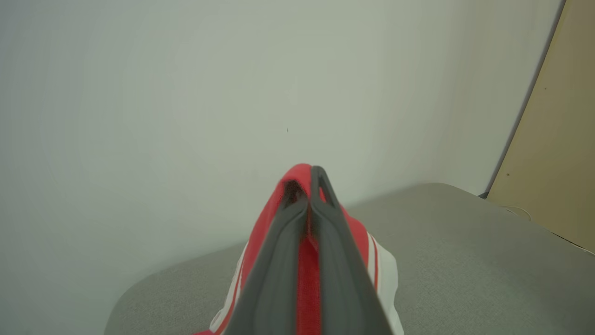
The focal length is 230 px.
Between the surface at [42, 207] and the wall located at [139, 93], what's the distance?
9.0 inches
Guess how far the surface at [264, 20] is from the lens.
13.1 inches
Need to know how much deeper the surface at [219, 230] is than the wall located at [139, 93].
5.9 inches
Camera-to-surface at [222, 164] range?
15.8 inches
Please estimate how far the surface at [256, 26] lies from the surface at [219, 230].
14.5 inches
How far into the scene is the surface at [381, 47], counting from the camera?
16.9 inches
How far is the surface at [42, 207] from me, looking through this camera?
12.6 inches
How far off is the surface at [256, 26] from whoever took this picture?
13.1 inches
